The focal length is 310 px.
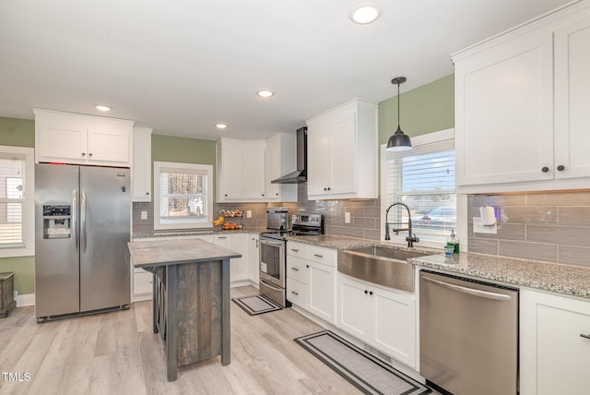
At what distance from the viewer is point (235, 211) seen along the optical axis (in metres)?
5.28

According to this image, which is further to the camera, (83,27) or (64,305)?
(64,305)

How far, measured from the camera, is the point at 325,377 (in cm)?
230

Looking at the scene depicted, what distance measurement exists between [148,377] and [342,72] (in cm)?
284

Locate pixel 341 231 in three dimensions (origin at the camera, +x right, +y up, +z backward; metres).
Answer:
(0.58, -0.42, -3.86)

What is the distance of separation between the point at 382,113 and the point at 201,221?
3.31 meters

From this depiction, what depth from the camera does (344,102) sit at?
3316 millimetres

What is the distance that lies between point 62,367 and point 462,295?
3.00m

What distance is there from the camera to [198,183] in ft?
16.7

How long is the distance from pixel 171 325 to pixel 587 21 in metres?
3.18

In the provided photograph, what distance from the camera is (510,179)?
6.41 ft

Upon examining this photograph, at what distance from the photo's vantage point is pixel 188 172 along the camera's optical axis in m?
5.00

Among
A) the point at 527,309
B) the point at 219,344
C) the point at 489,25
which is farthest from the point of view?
the point at 219,344

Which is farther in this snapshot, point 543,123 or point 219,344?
point 219,344

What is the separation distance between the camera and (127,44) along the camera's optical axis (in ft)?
6.98

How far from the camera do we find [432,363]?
2070 millimetres

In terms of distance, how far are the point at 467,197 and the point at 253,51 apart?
2024 mm

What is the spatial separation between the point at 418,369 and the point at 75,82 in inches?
144

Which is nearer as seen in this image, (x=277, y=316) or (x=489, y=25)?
(x=489, y=25)

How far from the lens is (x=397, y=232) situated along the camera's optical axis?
3010mm

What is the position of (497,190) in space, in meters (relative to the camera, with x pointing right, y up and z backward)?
(1.34, 0.05, -2.04)

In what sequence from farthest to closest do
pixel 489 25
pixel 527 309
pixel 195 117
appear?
pixel 195 117 > pixel 489 25 > pixel 527 309

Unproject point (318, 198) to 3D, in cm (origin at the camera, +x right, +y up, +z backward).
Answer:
(29, -2, -380)
